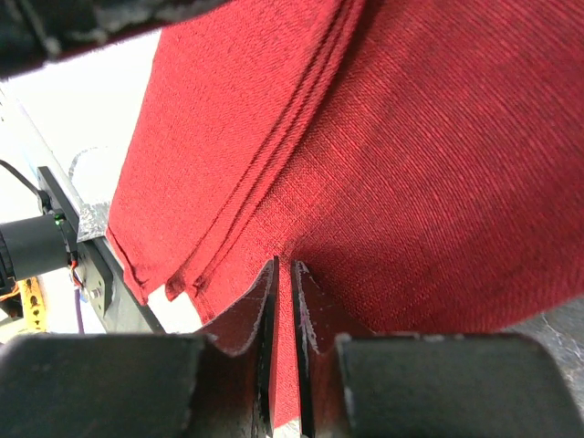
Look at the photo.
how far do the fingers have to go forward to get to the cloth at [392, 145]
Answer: 1.0 centimeters.
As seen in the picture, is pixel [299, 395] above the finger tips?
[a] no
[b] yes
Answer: [a] no
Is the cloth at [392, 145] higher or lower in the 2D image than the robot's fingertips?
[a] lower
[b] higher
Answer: [b] higher
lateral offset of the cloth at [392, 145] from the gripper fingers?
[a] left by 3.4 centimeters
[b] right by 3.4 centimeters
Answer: [b] right by 3.4 centimeters
